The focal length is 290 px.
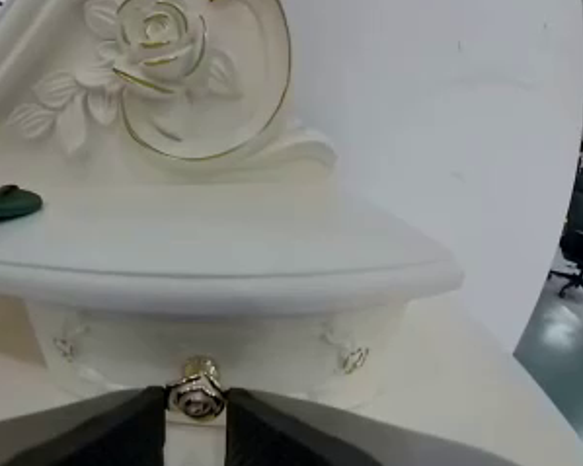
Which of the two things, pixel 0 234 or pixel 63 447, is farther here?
pixel 0 234

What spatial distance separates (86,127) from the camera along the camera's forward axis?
0.17 metres

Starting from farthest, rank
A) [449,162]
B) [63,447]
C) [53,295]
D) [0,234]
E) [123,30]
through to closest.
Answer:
[449,162], [123,30], [0,234], [53,295], [63,447]

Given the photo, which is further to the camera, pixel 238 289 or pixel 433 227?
pixel 433 227

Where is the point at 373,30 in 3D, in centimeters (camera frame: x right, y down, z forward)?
(6.9, -15.0, 20.7)

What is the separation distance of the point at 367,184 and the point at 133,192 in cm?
17.9

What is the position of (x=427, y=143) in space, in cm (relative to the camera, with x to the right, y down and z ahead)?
(11.5, -7.3, 24.6)

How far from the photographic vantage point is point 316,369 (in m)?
0.13

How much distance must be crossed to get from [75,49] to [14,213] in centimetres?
12.5

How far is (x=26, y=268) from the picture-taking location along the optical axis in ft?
0.23

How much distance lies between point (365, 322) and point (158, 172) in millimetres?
162

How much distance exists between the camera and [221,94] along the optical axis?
7.00 inches

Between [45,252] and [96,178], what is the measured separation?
12.5 centimetres

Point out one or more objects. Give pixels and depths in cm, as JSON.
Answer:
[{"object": "drawer", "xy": [145, 340], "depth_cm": 10.4}, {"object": "shelf", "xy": [164, 273], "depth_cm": 7.8}]

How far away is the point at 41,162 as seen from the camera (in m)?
0.17

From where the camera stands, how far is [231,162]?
0.20 m

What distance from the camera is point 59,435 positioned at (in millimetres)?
48

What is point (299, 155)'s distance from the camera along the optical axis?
206mm
